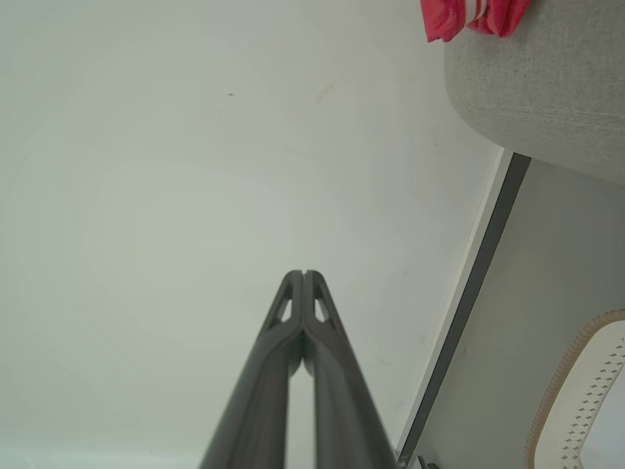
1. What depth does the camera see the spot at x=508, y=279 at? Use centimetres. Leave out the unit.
70.0
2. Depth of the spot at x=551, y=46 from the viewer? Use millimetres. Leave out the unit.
204
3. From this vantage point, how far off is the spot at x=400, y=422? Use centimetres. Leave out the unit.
91.5
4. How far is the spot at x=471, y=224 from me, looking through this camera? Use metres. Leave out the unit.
0.695
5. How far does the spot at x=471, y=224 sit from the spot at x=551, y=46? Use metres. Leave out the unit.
0.536
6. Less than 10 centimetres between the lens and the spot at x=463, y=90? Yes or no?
No.
